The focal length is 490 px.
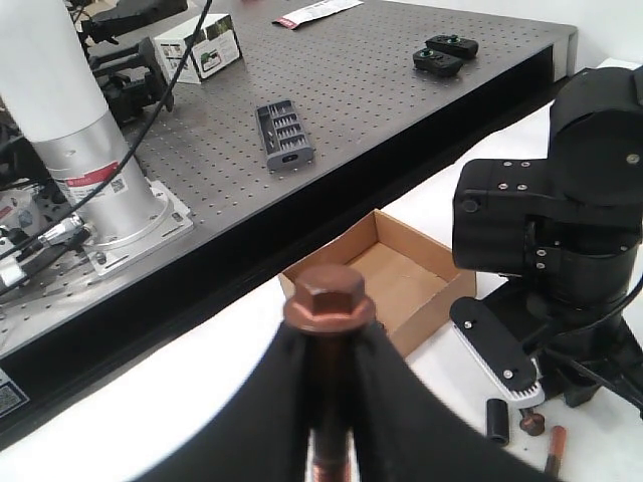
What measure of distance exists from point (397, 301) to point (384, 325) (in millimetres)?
39

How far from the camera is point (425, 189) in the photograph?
68.4cm

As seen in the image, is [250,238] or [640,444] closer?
[640,444]

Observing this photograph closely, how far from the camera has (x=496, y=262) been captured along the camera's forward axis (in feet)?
1.049

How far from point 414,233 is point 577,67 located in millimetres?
581

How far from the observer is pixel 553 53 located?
2.805 feet

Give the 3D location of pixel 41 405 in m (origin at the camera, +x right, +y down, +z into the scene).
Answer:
(-0.313, 0.207, 0.559)

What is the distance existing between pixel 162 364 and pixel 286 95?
1.743 ft

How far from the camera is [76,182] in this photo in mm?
570

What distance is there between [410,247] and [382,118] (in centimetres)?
26.0

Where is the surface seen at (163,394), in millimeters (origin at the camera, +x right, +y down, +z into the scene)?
(-162, 177, 508)

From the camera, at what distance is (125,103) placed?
873 millimetres

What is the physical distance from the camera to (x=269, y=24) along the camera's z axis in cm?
126.7

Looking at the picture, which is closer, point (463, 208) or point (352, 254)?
point (463, 208)

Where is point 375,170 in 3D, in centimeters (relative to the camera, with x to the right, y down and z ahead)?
(7.7, -7.2, 71.7)

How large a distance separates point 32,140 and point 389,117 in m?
0.468

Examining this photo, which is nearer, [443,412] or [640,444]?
[443,412]

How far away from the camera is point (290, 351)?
0.317ft

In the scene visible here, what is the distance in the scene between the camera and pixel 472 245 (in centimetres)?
32.1

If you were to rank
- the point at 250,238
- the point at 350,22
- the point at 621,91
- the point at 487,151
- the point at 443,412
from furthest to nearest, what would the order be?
1. the point at 350,22
2. the point at 487,151
3. the point at 250,238
4. the point at 621,91
5. the point at 443,412

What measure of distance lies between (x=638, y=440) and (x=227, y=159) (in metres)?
0.596

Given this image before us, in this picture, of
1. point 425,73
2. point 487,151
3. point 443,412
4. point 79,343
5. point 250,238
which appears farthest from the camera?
point 425,73

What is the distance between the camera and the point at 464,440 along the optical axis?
0.225ft
